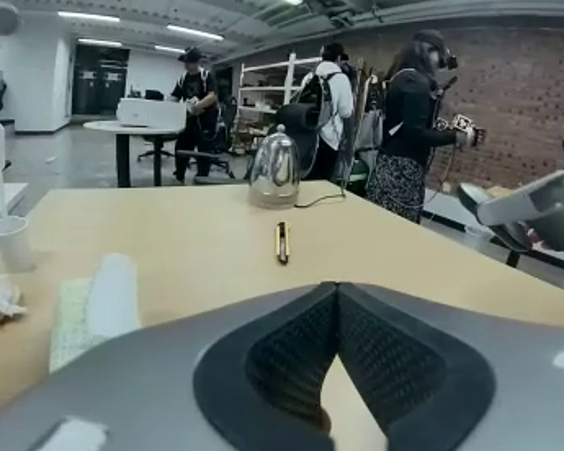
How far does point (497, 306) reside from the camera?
1.163 ft

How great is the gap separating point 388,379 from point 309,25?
4536 mm

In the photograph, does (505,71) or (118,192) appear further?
(505,71)

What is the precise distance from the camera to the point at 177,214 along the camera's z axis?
62.3 cm

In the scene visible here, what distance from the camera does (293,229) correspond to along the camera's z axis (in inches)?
24.46

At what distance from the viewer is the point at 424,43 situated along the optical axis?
857 millimetres

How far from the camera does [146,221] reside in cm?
57.1

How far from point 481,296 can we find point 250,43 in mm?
5843

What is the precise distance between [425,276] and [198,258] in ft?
1.449

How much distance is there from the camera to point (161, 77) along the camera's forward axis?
16.244ft

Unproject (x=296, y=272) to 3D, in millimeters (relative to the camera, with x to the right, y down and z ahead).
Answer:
(26, 86, 465)

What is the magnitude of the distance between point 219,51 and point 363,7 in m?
3.668

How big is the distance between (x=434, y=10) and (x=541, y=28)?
1228 millimetres

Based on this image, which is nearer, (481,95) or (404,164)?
(404,164)

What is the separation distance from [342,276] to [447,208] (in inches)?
106.93

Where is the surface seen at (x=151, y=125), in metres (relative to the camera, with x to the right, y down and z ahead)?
(-1.273, -0.886, 2.150)

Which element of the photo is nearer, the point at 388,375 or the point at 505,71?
the point at 388,375

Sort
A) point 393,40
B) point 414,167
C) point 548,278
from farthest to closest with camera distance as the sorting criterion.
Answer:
1. point 393,40
2. point 548,278
3. point 414,167

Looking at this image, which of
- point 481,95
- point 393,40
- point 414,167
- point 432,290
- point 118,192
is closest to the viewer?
point 432,290

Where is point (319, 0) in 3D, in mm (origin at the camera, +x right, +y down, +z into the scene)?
(413, -3240, 2642)

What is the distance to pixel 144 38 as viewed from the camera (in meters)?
4.358

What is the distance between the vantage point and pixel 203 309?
1.195 ft

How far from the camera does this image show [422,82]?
0.861m
